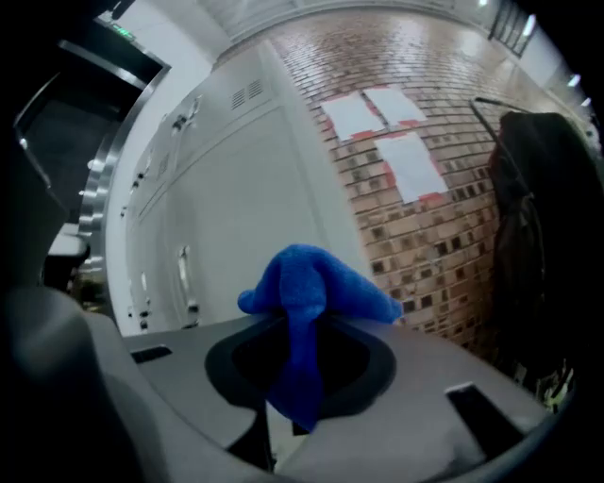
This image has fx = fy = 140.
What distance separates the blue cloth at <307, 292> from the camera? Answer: Somewhere near 9.0 cm.
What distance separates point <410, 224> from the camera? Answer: Somewhere near 45.0 cm.
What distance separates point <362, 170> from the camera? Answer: Somewhere near 51.0 cm.
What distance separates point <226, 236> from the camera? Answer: Somewhere near 15.6 cm.
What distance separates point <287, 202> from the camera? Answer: Somewhere near 13.5 cm.
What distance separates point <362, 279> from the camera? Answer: Somewhere near 9.7 cm.
